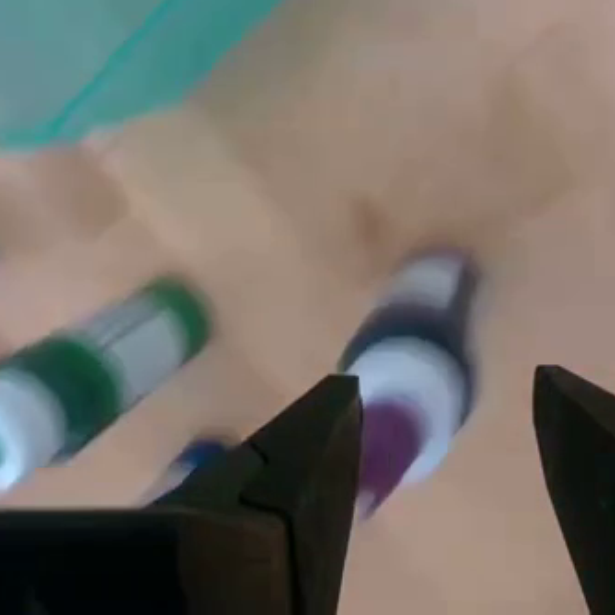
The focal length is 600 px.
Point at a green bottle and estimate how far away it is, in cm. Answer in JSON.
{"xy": [54, 393], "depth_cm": 16.0}
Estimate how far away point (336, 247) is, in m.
0.216
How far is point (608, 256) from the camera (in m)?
0.196
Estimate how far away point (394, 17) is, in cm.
19.2
